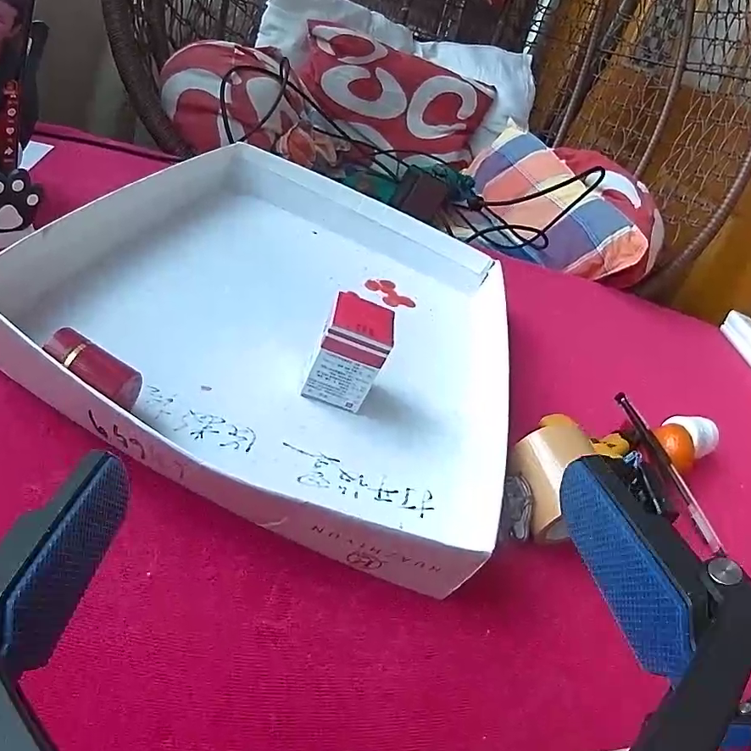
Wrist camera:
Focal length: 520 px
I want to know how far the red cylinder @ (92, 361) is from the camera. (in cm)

19.3

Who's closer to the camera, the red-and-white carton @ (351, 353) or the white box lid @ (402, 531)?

white box lid

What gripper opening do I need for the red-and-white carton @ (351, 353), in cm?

3.2

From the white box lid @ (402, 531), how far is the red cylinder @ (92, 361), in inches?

5.3

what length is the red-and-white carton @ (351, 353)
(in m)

0.057

